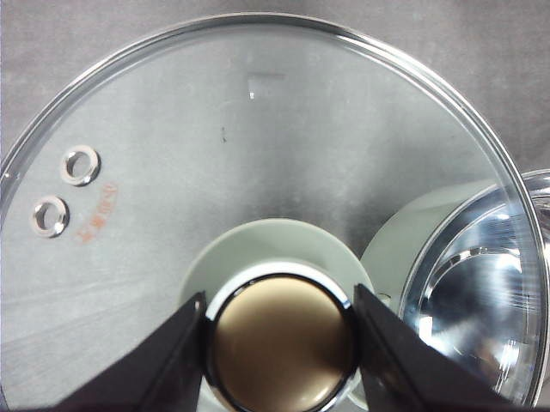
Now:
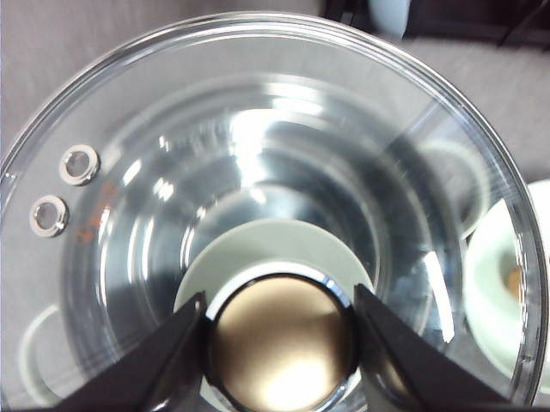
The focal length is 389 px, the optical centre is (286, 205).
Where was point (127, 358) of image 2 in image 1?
on the gripper
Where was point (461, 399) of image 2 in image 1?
on the gripper
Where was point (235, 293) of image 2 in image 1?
moved
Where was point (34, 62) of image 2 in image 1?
[337, 70]
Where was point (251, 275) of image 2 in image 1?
moved
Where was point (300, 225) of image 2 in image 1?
moved
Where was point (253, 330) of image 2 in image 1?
moved
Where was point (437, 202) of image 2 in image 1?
out of view
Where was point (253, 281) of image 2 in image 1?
moved
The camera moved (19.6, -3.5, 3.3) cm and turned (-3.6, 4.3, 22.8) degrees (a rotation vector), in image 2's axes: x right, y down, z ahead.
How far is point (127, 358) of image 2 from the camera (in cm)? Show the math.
Match in image 1: it moves with the camera, so can't triangulate
Depth by eye ≈ 8.6 cm
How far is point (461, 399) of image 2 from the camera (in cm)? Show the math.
Match in image 1: it moves with the camera, so can't triangulate
Depth by eye ≈ 7.2 cm
